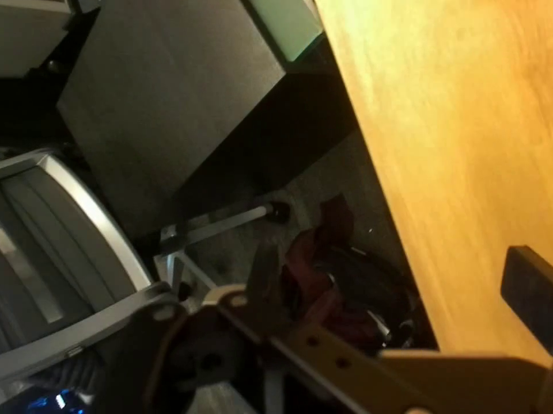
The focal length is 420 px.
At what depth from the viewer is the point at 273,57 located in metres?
0.53

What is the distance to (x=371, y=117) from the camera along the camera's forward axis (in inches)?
8.10

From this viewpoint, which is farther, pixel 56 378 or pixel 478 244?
pixel 56 378

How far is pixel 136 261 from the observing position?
3.001 feet

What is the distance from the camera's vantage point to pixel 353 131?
3.329ft

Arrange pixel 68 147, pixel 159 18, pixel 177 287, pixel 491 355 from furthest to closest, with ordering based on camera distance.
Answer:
pixel 177 287 → pixel 68 147 → pixel 159 18 → pixel 491 355

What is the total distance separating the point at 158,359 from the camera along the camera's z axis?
93 mm

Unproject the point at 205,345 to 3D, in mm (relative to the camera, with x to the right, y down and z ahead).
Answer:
(-18, 37, 113)

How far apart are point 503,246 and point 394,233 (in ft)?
2.83

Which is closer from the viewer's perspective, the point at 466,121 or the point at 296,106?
the point at 466,121

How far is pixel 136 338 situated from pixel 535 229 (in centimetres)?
16.1

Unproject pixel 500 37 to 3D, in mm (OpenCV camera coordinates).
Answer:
(90, -68, 163)

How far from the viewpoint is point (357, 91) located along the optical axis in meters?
0.21

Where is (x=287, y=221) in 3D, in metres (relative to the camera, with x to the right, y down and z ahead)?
(0.034, 0.043, 1.220)

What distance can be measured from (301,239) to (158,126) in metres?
0.39

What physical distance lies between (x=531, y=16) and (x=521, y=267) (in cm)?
9.6

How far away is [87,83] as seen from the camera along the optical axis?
802 mm

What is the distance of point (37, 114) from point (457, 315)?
5.587 feet

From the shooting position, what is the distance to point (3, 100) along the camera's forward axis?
4.984 feet

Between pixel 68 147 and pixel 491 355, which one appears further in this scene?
pixel 68 147

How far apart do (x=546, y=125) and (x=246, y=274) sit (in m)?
1.26

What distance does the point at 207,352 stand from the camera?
114 mm

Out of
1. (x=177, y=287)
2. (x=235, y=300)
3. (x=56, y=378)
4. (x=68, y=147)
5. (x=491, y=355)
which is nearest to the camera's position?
(x=491, y=355)
